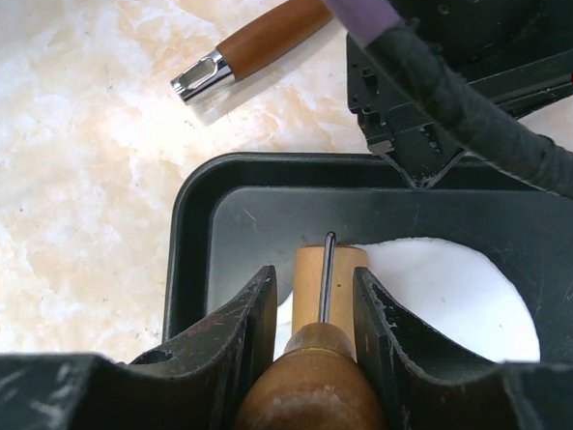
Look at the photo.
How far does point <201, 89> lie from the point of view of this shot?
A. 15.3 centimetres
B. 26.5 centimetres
B.

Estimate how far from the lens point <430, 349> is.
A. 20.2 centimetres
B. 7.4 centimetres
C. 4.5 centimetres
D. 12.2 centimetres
B.

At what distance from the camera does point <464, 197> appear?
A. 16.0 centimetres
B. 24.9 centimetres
B.

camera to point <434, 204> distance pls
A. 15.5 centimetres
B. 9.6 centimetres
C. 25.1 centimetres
C.

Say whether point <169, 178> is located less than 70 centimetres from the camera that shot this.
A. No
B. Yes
B.

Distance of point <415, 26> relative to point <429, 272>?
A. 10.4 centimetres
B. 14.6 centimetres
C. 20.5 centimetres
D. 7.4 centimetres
B.

